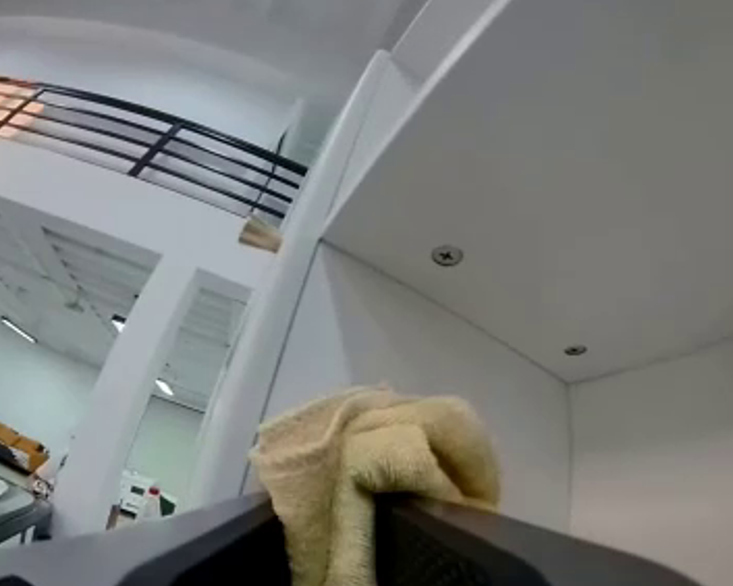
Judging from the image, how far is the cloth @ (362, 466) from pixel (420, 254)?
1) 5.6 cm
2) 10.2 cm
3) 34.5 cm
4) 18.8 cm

2

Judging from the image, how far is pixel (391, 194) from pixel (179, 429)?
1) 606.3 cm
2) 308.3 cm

1

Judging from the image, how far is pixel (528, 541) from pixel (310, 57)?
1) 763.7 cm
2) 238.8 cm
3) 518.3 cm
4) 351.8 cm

4

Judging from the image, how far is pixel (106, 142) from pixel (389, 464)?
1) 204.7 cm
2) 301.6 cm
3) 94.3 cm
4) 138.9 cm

2

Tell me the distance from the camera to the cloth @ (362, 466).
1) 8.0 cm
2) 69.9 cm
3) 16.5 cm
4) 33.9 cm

1

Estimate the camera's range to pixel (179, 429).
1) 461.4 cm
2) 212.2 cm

1

